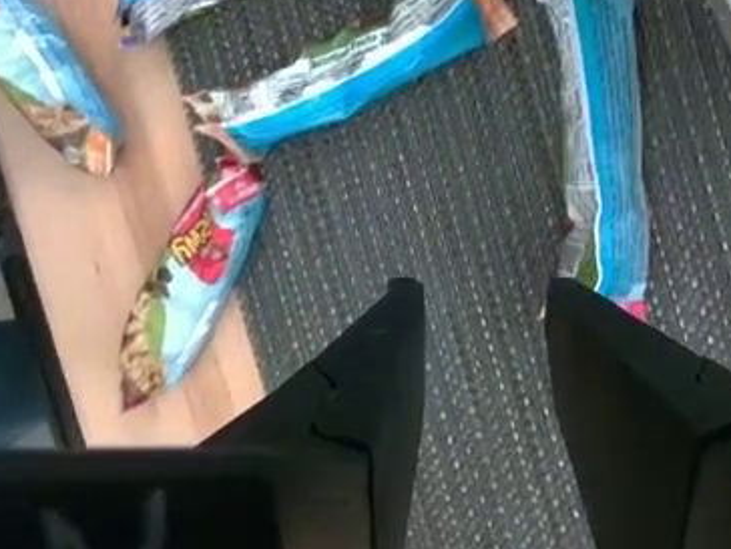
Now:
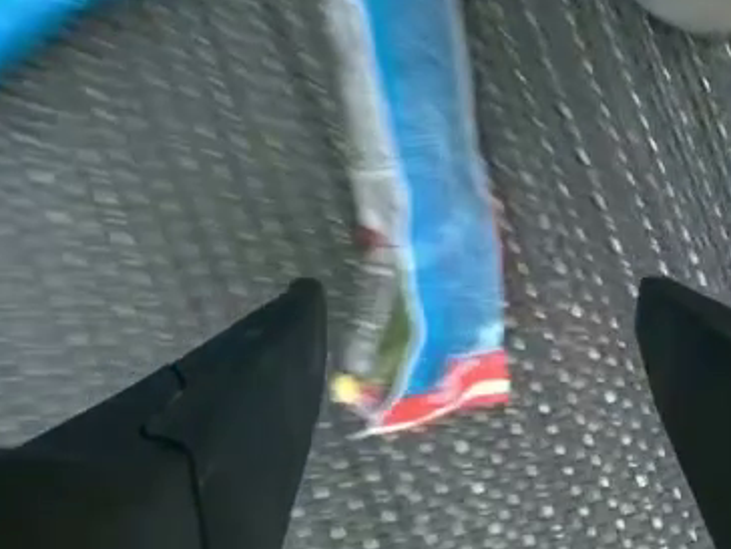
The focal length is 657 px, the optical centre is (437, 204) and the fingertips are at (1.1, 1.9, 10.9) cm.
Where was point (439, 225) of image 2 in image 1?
[616, 221]
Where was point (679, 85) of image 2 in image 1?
out of view
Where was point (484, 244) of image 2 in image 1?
[641, 235]
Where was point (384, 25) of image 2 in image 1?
[594, 103]
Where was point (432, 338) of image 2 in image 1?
[604, 285]
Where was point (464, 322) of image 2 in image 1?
[624, 279]
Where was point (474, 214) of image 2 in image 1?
[637, 216]
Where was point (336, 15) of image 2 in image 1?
[565, 94]
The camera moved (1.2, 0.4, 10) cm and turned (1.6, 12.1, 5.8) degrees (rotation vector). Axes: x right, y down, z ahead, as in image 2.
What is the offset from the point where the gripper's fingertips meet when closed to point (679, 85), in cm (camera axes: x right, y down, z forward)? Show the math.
Same point in image 1: out of view, so can't triangulate
Estimated depth ≈ 14.1 cm
Right of the camera = (x - centre x) × depth / focal length = (679 - 437) × 14.1 / 657 = 5.2 cm
Down from the camera = (y - centre y) × depth / focal length = (85 - 204) × 14.1 / 657 = -2.6 cm
Offset = (right, down, depth) - fingertips = (5.2, -2.6, 14.1) - (1.1, 1.9, 10.9) = (4.1, -4.5, 3.2) cm
Between the fingers? no
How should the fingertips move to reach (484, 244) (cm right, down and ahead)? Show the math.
Same point in image 1: (641, 235)
Lens distortion: small, but there's too little parallax to triangulate reliably
Estimated depth ≈ 12.8 cm
Right of the camera = (x - centre x) × depth / focal length = (484 - 437) × 12.8 / 657 = 0.9 cm
Down from the camera = (y - centre y) × depth / focal length = (244 - 204) × 12.8 / 657 = 0.8 cm
Offset = (right, down, depth) - fingertips = (0.9, 0.8, 12.8) - (1.1, 1.9, 10.9) = (-0.2, -1.1, 1.9) cm
Between the fingers? no
